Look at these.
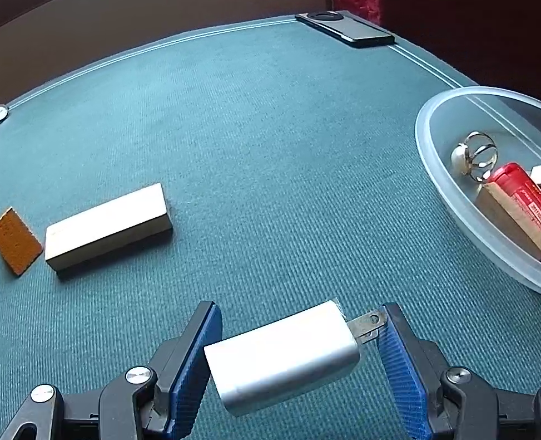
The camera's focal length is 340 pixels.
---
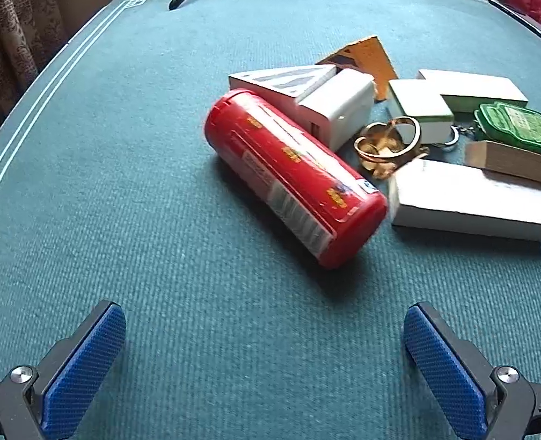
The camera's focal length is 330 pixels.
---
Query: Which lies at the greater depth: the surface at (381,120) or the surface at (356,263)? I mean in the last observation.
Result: the surface at (381,120)
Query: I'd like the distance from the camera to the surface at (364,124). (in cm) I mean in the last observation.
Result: ~16.8 cm
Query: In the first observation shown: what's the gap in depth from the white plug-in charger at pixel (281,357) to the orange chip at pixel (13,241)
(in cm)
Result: ~10.6 cm
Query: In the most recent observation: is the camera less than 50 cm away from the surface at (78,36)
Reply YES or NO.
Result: YES
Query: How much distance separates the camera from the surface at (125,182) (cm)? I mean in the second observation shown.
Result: ~15.8 cm
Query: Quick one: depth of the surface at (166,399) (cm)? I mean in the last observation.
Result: ~9.9 cm
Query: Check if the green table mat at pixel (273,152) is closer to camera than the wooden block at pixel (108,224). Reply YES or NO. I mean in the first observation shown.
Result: NO
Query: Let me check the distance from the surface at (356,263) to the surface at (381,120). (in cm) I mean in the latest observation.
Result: ~9.3 cm
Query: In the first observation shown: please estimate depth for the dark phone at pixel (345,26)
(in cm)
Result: ~43.1 cm
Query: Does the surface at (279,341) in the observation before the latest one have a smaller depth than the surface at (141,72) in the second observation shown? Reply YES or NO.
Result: YES
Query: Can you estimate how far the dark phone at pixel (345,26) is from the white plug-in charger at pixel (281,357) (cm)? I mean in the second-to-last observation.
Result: ~47.7 cm
